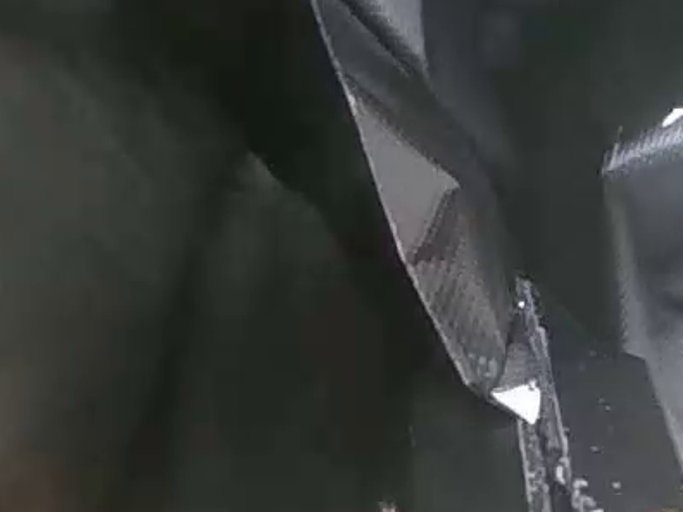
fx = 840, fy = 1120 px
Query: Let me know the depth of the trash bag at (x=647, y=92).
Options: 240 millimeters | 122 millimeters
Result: 122 millimeters
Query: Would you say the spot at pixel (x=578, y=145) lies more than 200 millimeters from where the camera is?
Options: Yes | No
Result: No
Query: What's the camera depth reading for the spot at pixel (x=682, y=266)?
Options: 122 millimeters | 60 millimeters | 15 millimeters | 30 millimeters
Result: 122 millimeters
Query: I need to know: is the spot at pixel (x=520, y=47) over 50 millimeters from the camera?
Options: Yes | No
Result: Yes
